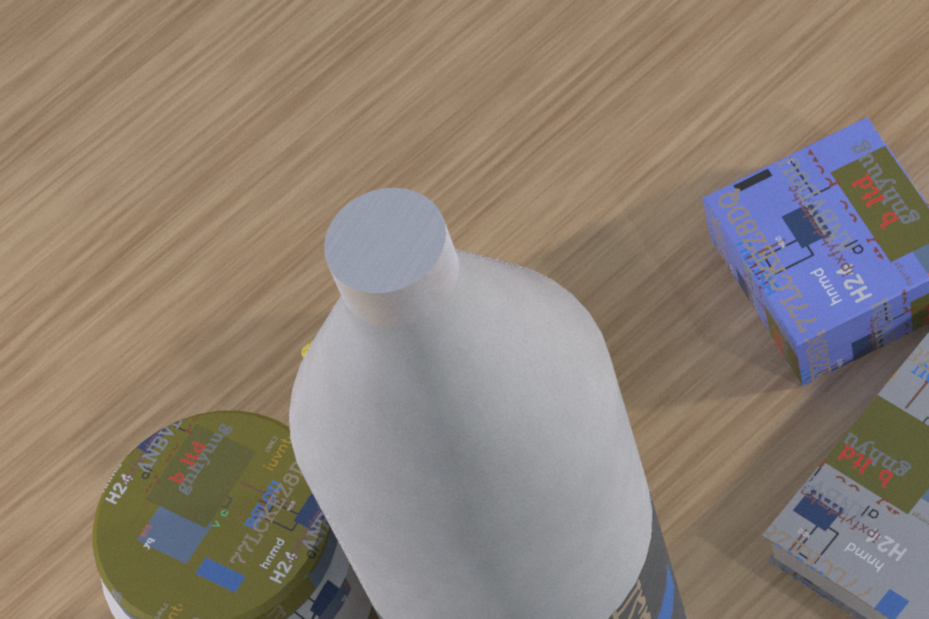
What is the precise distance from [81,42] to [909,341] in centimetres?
37.7

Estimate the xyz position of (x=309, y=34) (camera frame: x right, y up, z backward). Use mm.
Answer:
(-64, 114, -1055)

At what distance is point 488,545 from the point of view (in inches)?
25.91

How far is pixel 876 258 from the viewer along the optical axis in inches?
35.88

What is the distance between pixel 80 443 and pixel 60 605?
68mm

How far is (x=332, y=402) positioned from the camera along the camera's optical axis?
2.138ft

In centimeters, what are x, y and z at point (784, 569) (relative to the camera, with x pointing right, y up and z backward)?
(11.1, -9.0, -88.8)

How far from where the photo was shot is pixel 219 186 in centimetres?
102.4

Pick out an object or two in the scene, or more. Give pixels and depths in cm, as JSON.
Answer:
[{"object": "box", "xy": [828, 249], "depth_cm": 91.7}]

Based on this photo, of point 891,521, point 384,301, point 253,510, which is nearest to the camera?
point 384,301

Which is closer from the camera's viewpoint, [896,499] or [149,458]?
[149,458]

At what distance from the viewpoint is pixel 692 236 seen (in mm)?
968

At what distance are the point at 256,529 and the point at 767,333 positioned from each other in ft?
0.780

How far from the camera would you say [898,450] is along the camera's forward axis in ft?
2.893

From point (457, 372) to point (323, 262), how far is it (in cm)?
36.8

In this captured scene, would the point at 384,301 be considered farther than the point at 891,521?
No

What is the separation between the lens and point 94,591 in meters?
0.939

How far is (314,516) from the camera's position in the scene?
2.589 feet
